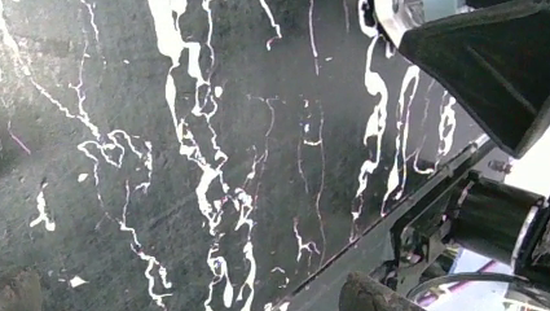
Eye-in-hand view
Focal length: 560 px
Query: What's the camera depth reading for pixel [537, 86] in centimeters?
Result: 24.2
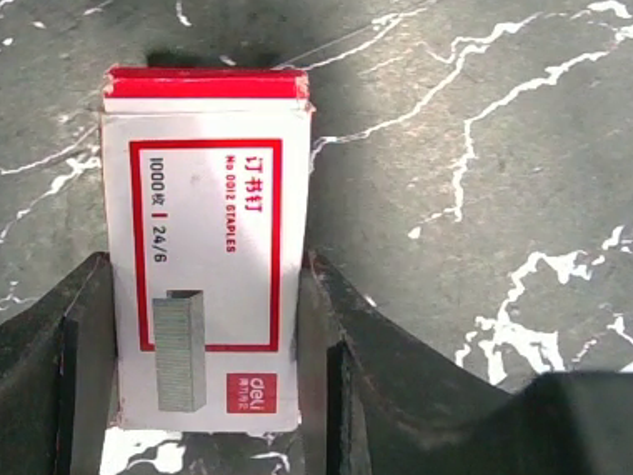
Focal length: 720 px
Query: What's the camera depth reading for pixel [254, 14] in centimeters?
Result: 14.3
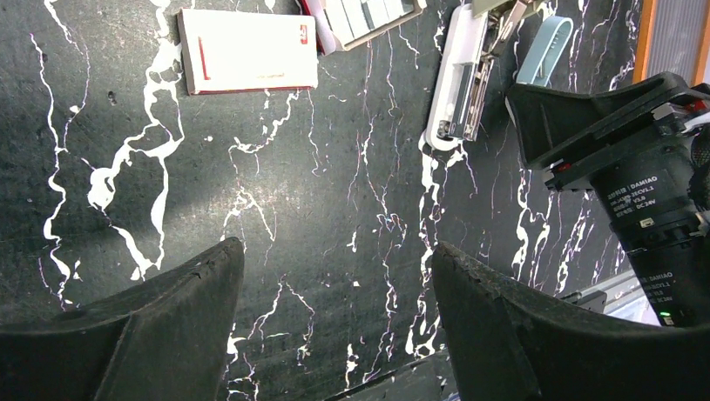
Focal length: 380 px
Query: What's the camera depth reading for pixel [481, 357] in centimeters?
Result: 9.8
